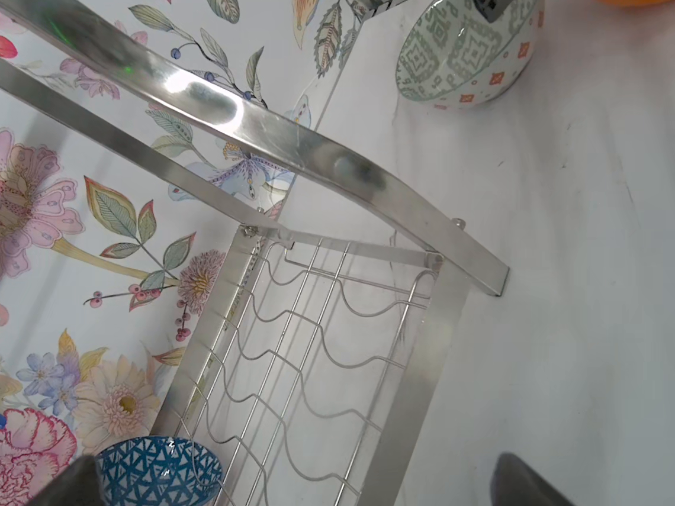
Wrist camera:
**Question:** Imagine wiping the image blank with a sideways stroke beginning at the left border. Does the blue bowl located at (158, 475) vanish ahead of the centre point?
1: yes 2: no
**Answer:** 1

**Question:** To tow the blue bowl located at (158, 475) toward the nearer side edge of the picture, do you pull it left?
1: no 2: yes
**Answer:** 2

